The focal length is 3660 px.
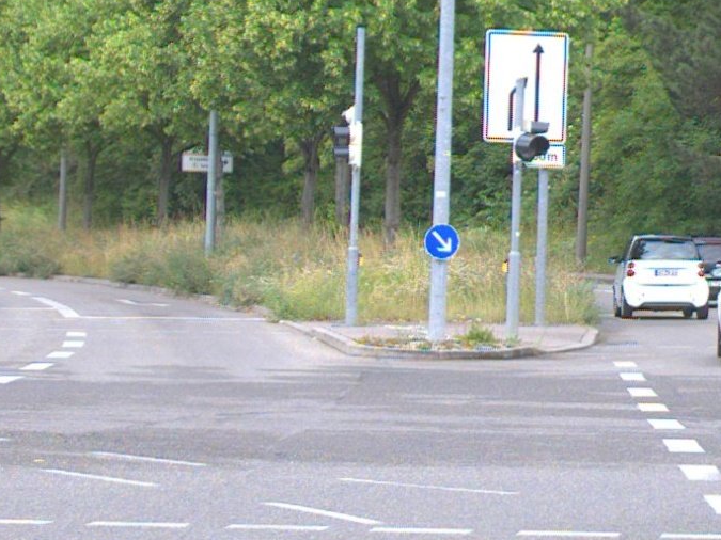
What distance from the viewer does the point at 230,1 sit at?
251ft

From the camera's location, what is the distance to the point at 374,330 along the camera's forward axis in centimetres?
4661

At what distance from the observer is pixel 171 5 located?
259 feet

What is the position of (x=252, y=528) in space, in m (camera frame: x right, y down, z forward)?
(-0.53, 1.27, 18.12)

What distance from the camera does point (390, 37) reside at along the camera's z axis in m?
52.4

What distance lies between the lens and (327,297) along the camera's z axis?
179 feet

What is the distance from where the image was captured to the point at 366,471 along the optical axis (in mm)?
22710

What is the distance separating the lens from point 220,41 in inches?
3032

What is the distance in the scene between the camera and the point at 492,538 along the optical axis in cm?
1767

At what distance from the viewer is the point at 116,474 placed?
22.3 meters
